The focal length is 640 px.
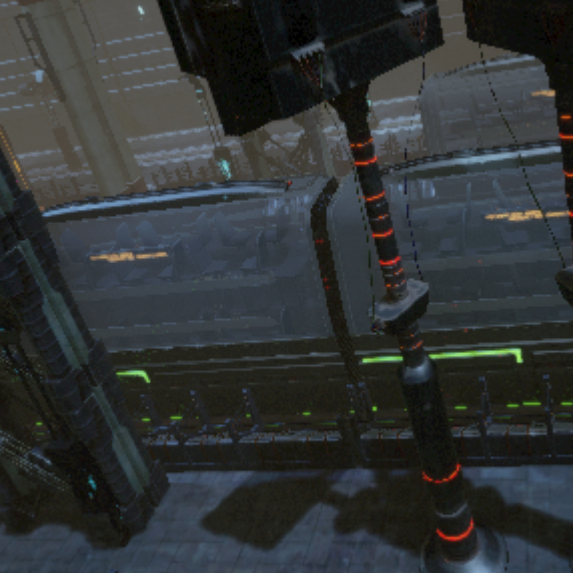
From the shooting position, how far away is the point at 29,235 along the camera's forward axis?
1134cm

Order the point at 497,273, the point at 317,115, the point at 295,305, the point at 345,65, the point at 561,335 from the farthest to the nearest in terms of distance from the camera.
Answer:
the point at 317,115
the point at 295,305
the point at 497,273
the point at 561,335
the point at 345,65

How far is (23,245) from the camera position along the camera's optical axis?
1134 cm

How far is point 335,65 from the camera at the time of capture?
20.5 feet

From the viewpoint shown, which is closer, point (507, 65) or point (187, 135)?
point (507, 65)

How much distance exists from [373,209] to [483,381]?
5853 mm

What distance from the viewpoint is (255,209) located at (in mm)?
26078

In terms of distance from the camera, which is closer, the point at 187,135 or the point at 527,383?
the point at 527,383

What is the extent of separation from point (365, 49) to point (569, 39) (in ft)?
7.22

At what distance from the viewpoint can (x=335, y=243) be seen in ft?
40.9

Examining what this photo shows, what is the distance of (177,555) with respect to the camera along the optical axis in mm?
13024

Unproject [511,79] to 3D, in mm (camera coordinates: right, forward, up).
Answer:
(12119, 31790, 11185)

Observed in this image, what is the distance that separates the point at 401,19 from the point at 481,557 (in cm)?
832

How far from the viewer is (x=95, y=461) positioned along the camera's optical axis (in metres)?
13.0

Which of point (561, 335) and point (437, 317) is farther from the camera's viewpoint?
point (437, 317)

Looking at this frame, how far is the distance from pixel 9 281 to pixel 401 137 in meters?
21.2

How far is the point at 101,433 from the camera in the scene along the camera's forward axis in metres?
12.8

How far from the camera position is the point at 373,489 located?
1262cm

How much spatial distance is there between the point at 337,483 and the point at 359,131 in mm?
8029

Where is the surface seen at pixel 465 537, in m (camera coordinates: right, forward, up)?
(2.84, 10.26, -3.79)

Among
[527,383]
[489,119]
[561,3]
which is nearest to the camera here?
[561,3]

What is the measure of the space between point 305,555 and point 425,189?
13.4 m

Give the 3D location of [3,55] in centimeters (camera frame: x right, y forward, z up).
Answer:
(-1690, 4160, 1449)
